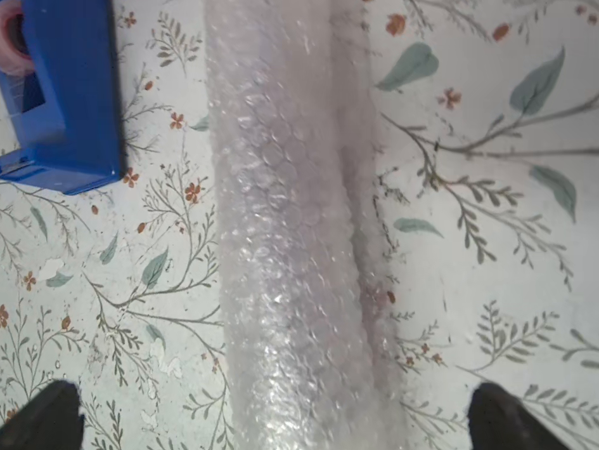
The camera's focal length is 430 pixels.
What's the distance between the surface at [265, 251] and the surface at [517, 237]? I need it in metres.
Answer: From the surface at [265, 251] to the surface at [517, 237] it is 0.120 metres.
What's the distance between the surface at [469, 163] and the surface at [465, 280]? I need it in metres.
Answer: From the surface at [469, 163] to the surface at [465, 280] it is 0.054 metres.
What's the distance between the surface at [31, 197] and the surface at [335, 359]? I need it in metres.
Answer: From the surface at [31, 197] to the surface at [335, 359] it is 0.304 metres.
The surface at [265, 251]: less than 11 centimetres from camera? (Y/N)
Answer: N
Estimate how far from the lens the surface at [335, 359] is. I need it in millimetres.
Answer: The surface at [335, 359] sits 196 millimetres from the camera.
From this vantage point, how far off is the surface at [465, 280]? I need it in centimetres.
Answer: In this image, the depth of the surface at [465, 280] is roughly 22.0 centimetres.
